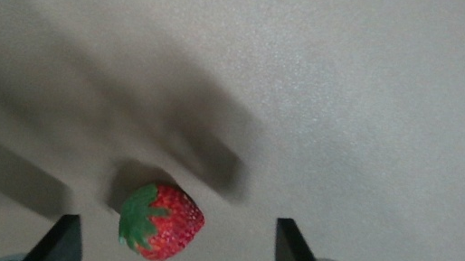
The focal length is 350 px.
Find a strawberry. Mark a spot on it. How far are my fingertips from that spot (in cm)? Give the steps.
Where the fingertips would meet: pixel (178, 239), depth ≈ 16.4 cm
Strawberry: pixel (160, 219), depth ≈ 14.0 cm
Ahead = object depth - fingertip depth = 14.0 - 16.4 = -2.4 cm
Right of the fingertips ≈ -0.6 cm
Down from the fingertips ≈ -1.7 cm
Distance = √(ahead² + right² + down²) = √((-2.4)² + (-0.6)² + (-1.7)²) = 3.0 cm
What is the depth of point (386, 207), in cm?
18.4
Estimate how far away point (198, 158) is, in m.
0.16
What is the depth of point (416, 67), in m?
0.15
